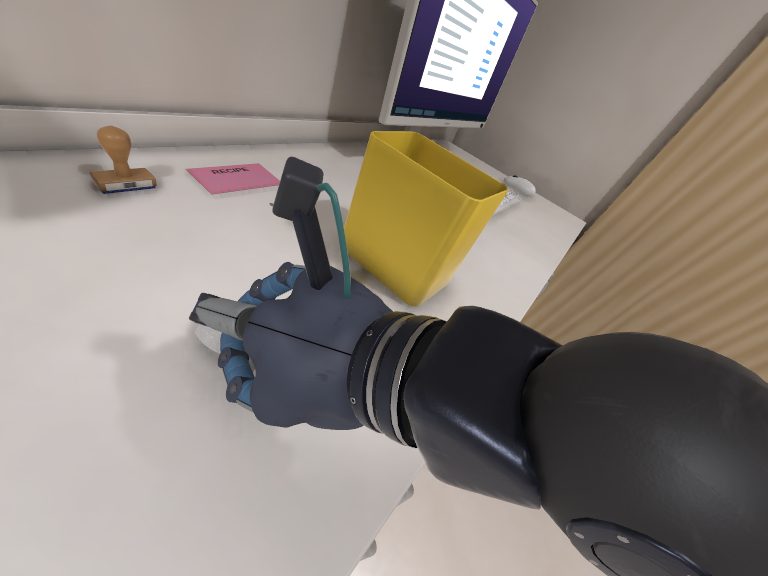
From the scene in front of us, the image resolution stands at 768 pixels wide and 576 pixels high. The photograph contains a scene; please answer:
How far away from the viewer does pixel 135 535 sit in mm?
183

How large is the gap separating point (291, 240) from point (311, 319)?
1.023 ft

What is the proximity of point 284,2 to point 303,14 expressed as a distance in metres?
0.042

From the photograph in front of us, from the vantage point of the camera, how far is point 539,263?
653 mm

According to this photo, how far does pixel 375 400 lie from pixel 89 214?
16.81 inches

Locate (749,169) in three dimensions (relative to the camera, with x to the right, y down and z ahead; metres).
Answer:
(0.965, -0.313, 0.788)

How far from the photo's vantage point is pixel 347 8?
1.935ft

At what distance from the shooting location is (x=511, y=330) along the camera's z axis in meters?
0.121

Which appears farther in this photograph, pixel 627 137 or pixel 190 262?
pixel 627 137

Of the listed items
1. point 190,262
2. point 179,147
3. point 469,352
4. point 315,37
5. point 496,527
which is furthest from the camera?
point 496,527

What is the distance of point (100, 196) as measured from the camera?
1.221 feet

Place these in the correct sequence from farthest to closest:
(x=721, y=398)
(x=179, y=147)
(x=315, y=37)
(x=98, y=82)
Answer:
(x=315, y=37) → (x=179, y=147) → (x=98, y=82) → (x=721, y=398)

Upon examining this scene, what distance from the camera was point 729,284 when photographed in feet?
2.913

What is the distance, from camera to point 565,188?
1.090 meters

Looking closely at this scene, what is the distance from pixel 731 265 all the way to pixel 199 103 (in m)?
1.399

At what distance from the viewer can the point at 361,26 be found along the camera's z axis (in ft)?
2.087

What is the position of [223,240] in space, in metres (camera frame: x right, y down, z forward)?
(-0.208, -0.062, 0.388)

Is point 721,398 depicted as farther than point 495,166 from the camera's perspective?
No

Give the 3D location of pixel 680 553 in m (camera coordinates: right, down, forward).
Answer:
(0.063, 0.056, 0.063)

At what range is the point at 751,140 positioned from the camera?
2.522 ft

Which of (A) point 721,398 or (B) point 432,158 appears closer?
(A) point 721,398

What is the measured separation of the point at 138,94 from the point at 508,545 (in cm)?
158.1

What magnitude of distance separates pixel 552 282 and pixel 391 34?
1.001 m
